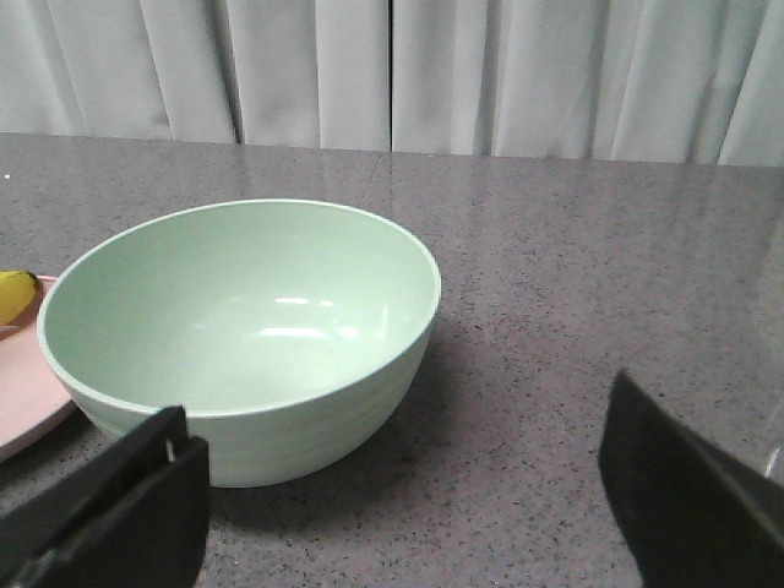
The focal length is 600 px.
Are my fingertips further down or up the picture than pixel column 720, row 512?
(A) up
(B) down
A
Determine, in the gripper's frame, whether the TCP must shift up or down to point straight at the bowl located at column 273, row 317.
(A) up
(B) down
B
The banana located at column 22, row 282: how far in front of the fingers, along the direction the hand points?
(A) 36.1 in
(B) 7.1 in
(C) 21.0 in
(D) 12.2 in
D
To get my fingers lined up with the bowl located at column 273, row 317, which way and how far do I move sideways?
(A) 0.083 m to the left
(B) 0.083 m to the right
A
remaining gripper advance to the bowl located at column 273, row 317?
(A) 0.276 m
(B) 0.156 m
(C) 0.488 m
A
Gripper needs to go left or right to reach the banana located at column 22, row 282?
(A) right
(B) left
B
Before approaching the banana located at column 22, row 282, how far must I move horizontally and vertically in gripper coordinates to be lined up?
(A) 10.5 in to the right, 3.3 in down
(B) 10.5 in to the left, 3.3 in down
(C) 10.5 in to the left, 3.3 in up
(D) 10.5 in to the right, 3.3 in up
B
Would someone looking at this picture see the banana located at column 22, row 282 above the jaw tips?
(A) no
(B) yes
B
